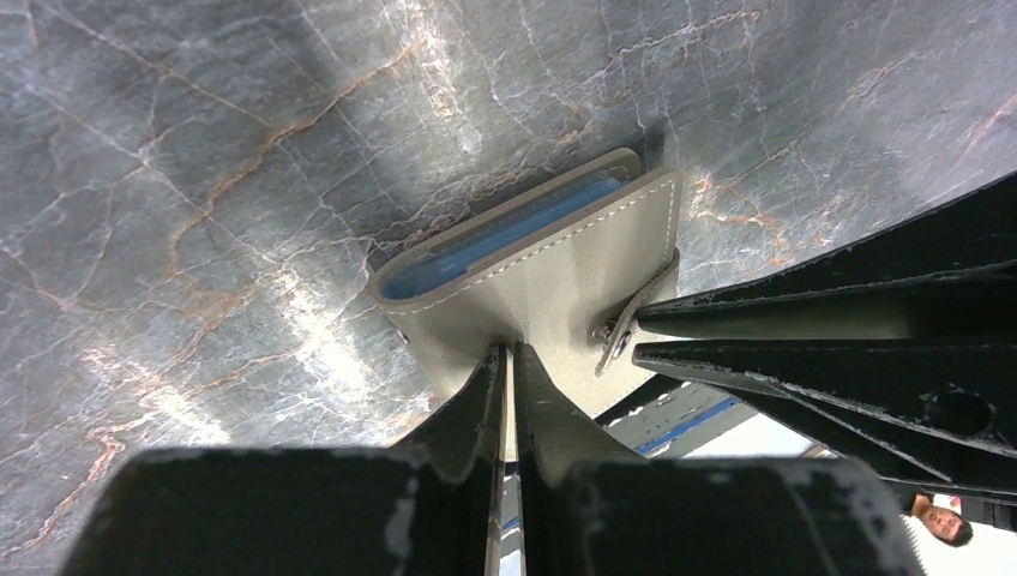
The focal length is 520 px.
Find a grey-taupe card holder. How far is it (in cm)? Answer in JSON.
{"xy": [531, 273], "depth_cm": 12.6}
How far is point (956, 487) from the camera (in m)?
0.123
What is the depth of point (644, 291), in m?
0.154
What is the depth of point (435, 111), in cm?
10.3
